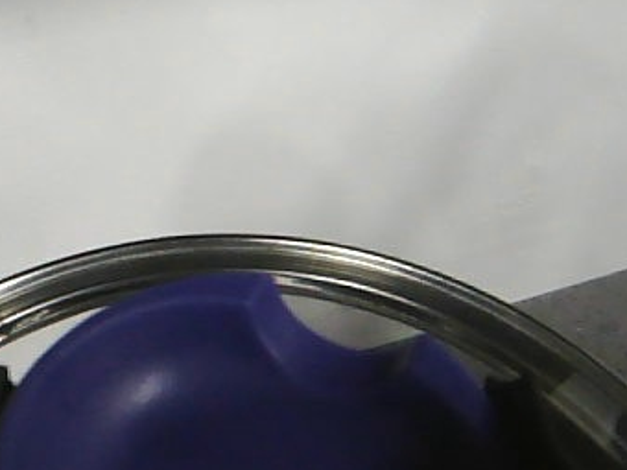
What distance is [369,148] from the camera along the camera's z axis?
17.87 inches

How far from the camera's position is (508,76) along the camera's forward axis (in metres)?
0.469

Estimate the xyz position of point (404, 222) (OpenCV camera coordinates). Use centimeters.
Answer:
(4.9, -0.7, 49.4)

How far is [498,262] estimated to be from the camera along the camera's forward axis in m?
0.550

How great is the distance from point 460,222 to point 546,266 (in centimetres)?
8.9

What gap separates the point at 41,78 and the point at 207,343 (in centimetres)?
26.3

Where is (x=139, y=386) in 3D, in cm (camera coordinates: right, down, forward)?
(-2.2, 1.9, 11.6)

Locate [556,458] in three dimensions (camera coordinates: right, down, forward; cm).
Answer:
(2.6, 2.4, 10.1)

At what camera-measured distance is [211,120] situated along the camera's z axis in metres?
0.401

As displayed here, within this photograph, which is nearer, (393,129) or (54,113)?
(54,113)

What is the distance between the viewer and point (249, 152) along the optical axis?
16.57 inches

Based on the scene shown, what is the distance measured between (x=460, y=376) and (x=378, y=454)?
0.045 feet

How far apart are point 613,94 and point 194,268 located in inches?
15.51

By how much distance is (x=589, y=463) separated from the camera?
0.316 feet

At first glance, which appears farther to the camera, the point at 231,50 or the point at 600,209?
the point at 600,209

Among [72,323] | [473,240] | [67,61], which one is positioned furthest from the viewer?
[473,240]

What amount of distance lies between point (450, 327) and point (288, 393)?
7.7cm

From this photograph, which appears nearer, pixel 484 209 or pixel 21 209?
pixel 21 209

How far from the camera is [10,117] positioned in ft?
1.168

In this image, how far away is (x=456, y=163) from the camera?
1.600 ft

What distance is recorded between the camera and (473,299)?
189 mm

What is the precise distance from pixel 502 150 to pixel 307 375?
1.304 feet

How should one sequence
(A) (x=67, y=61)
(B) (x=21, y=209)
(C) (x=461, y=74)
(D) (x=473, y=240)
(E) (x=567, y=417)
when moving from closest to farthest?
(E) (x=567, y=417)
(A) (x=67, y=61)
(B) (x=21, y=209)
(C) (x=461, y=74)
(D) (x=473, y=240)
